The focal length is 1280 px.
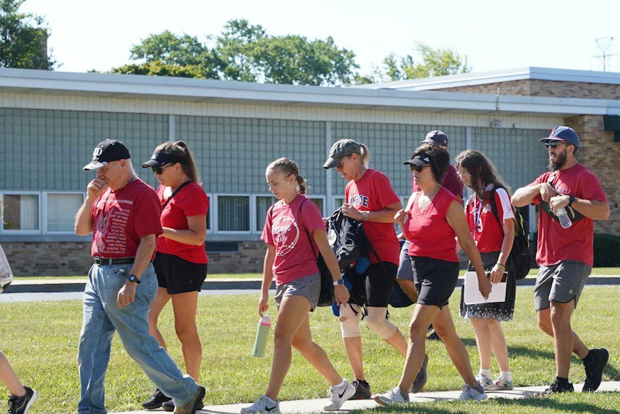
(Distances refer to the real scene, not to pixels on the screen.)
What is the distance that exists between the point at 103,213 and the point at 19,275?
2255cm

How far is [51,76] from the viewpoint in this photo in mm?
30056

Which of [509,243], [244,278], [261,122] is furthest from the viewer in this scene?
[261,122]

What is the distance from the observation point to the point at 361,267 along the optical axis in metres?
9.67

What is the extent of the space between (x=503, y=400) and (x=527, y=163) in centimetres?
2883

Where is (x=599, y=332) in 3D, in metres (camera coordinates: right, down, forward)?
(3.28, 1.42, 14.37)

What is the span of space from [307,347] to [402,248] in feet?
11.4

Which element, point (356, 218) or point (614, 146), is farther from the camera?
point (614, 146)

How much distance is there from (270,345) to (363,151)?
3.88 metres

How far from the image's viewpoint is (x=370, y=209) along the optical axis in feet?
31.9

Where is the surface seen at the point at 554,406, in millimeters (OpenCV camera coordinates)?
(1715, 1403, 8924)

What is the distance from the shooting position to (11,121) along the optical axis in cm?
3037

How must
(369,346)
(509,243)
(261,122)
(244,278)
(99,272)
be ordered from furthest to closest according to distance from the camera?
(261,122) → (244,278) → (369,346) → (509,243) → (99,272)

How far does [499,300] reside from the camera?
395 inches

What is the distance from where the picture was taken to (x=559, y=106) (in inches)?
1452

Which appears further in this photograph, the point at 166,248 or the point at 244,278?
the point at 244,278

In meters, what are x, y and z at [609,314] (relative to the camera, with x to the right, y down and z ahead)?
(3.97, 1.42, 16.81)

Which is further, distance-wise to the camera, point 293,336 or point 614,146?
point 614,146

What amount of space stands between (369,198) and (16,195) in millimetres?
22013

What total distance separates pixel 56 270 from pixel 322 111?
8298 mm

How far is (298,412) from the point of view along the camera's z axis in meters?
9.14

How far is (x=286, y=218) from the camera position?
29.5ft

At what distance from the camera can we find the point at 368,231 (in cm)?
969
